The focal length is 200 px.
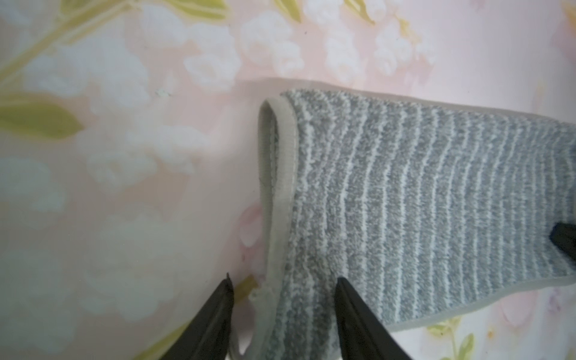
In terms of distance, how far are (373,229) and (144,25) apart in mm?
142

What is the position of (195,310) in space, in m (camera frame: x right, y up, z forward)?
(-0.043, -0.061, 0.098)

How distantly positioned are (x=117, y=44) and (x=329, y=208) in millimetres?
117

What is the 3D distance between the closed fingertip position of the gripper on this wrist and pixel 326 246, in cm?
2.7

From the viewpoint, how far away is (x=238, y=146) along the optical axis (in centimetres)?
10.2

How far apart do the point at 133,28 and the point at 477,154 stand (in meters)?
0.207

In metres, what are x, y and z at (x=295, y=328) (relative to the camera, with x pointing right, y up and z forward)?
(0.004, -0.063, 0.089)

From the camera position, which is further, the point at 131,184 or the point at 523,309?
the point at 523,309

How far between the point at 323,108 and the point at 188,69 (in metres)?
0.066

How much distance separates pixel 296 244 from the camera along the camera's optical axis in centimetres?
9.2

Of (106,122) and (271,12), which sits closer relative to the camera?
(106,122)

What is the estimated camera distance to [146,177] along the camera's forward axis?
0.298 ft

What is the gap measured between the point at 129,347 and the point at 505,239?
0.243 meters

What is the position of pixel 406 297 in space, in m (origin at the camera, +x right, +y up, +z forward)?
(0.070, -0.066, 0.117)

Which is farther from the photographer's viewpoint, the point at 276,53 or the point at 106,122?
the point at 276,53

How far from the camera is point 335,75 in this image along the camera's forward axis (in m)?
0.117

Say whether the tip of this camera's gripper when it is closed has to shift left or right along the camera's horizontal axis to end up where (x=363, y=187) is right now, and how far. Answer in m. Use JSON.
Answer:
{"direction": "right", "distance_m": 0.040}

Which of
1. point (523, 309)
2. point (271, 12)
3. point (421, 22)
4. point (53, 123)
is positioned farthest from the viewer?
point (523, 309)

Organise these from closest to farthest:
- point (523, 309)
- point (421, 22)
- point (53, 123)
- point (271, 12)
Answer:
point (53, 123), point (271, 12), point (421, 22), point (523, 309)

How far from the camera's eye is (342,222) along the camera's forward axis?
0.332 feet

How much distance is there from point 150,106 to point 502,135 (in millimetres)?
231

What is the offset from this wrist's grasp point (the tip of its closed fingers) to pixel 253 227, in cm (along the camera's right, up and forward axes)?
(-1.7, 2.5, 1.0)

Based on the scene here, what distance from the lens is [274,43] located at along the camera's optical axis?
0.107 meters

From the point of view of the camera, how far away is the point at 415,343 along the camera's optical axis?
5.38 inches

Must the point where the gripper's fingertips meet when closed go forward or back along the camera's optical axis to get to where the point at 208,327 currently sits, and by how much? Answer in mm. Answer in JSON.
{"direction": "back", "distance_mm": 28}

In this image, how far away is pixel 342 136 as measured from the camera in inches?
3.92

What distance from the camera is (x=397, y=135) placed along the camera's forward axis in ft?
0.362
